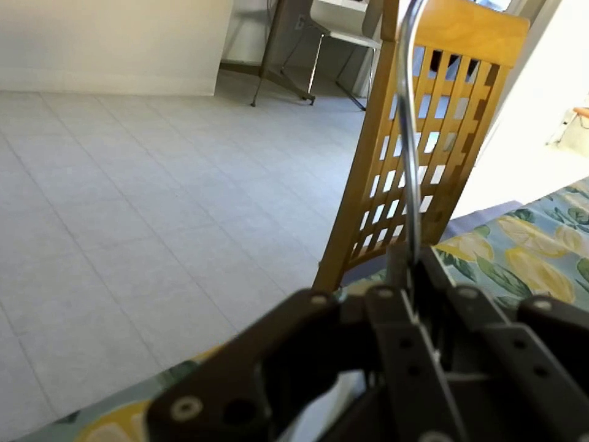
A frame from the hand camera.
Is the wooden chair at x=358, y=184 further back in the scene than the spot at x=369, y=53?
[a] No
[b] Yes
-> [a]
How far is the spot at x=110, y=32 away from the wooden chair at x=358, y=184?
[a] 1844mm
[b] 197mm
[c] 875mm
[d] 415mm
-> [a]
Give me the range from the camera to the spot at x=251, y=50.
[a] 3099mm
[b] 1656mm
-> [a]
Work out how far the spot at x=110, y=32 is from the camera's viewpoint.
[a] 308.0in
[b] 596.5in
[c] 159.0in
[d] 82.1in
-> [d]
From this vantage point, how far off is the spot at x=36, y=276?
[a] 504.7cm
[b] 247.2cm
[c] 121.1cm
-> [c]
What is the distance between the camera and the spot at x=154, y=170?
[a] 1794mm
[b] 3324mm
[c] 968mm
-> [a]
